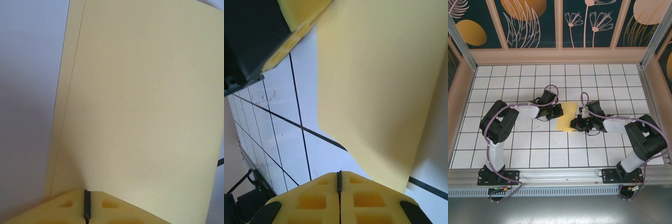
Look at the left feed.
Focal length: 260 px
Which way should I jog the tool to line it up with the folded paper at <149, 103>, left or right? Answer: Right.
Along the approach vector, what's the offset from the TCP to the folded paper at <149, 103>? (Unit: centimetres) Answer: Approx. 3.1 cm.
